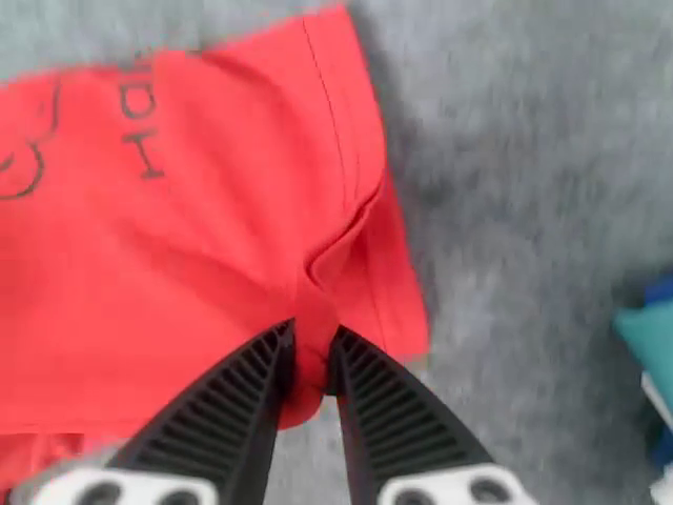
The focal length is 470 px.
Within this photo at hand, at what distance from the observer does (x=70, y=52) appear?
0.192m

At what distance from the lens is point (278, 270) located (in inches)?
6.85

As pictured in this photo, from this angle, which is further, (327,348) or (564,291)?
(564,291)

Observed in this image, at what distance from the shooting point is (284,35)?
0.597 feet

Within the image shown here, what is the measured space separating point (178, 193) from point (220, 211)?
0.018m

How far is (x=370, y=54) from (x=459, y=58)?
0.114ft

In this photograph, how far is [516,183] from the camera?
186 mm

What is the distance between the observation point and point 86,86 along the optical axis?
0.596 ft

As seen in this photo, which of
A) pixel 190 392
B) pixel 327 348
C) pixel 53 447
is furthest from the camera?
pixel 53 447

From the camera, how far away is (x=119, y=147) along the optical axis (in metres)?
0.179

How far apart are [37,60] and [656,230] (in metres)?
0.257

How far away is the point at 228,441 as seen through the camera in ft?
0.283

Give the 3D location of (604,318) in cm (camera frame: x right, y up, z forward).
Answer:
(10.1, -2.6, 18.7)

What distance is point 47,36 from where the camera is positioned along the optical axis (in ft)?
0.632

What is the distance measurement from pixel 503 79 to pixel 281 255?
0.110 meters

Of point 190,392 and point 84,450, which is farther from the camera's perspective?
point 84,450

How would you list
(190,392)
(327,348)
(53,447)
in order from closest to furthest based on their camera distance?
(190,392), (327,348), (53,447)

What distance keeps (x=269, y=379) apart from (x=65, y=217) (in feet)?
0.400

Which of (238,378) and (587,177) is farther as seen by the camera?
(587,177)

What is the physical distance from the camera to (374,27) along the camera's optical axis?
0.188m

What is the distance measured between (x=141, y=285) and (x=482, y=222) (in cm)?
13.3

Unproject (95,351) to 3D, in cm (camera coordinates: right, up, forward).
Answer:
(-9.4, -3.7, 17.8)

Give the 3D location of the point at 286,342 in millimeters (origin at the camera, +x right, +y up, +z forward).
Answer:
(-16, -23, 122)
